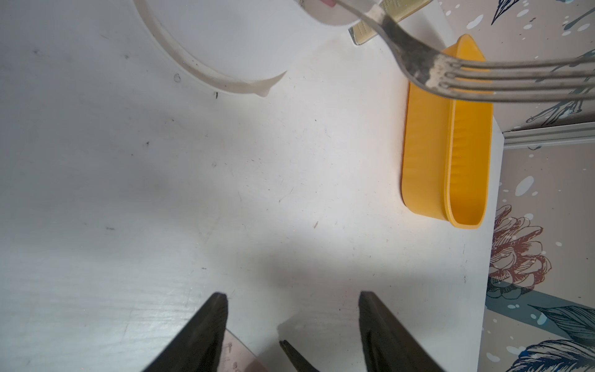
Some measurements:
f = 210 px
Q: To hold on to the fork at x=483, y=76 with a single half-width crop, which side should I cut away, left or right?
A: Left
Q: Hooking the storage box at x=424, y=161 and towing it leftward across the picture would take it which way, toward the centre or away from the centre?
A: Toward the centre
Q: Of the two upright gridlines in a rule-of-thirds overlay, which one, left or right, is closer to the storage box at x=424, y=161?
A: Right
